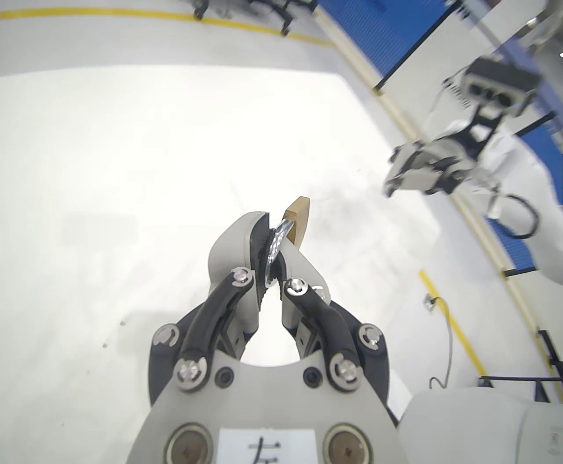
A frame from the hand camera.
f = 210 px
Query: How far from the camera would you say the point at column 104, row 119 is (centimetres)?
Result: 27.0 cm.
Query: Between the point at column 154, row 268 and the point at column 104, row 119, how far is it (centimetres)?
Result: 21.6 cm.
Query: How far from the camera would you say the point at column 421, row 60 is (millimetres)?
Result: 2247 mm.
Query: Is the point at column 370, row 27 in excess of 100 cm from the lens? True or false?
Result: True.
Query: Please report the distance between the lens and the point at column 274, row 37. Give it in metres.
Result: 1.941 m.
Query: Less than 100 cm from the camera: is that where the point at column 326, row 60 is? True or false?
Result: False.
